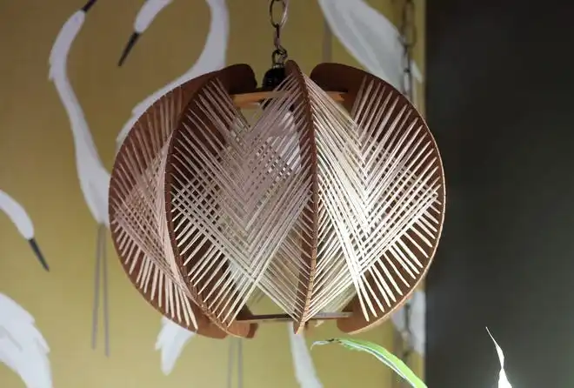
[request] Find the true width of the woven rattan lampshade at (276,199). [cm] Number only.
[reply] 34.1
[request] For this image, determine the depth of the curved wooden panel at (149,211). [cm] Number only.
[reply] 103.6
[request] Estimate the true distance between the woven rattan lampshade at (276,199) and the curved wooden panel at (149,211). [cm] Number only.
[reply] 16.0
